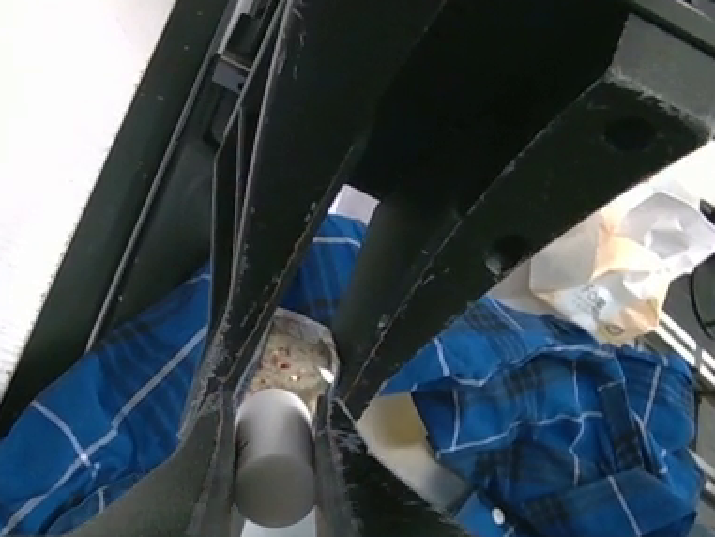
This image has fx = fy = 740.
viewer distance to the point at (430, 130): 6.2 inches
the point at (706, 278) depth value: 120.8 inches
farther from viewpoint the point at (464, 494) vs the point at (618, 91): the point at (464, 494)
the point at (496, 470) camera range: 23.3 inches
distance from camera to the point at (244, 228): 5.8 inches
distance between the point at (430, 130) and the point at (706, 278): 126.6 inches
